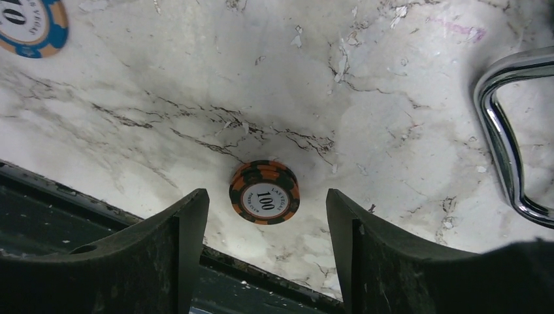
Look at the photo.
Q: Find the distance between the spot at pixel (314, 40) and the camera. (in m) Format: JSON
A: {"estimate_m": 0.123}
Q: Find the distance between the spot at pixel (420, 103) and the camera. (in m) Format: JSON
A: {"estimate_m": 0.138}
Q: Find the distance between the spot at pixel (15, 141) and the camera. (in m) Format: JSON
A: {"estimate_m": 0.158}
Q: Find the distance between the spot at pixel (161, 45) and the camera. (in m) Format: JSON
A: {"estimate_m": 0.126}
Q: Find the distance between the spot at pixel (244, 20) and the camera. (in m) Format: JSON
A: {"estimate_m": 0.120}
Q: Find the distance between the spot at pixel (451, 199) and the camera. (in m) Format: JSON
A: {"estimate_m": 0.172}
